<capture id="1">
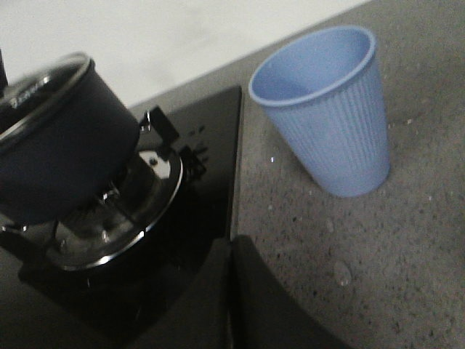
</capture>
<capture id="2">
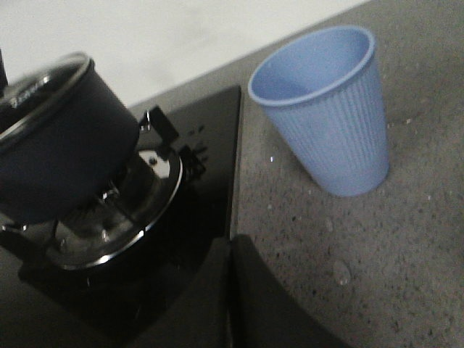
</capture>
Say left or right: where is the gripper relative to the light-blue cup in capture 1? Left
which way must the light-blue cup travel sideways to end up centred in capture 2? Left
